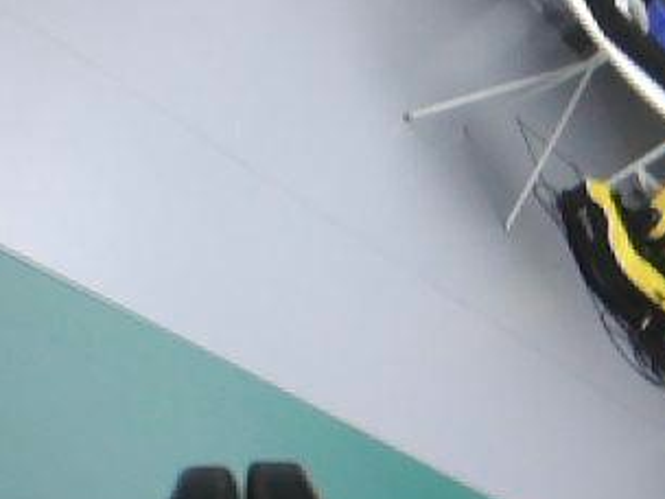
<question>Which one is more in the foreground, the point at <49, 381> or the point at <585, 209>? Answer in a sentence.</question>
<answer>Of the point at <49, 381> and the point at <585, 209>, the camera is closer to the point at <49, 381>.</answer>
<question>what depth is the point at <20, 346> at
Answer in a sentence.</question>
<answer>The distance from the camera to the point at <20, 346> is 24.2 inches.</answer>
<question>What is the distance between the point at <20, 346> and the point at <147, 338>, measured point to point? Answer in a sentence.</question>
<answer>The Euclidean distance from the point at <20, 346> to the point at <147, 338> measures 4.6 inches.</answer>
